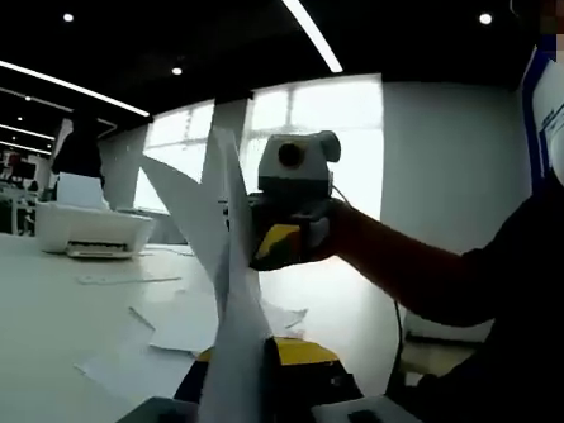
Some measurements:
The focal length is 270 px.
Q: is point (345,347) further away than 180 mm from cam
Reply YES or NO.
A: YES
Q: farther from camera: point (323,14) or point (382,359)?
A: point (323,14)
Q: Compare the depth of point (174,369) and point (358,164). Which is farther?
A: point (358,164)
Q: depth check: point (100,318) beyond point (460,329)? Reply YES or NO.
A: NO
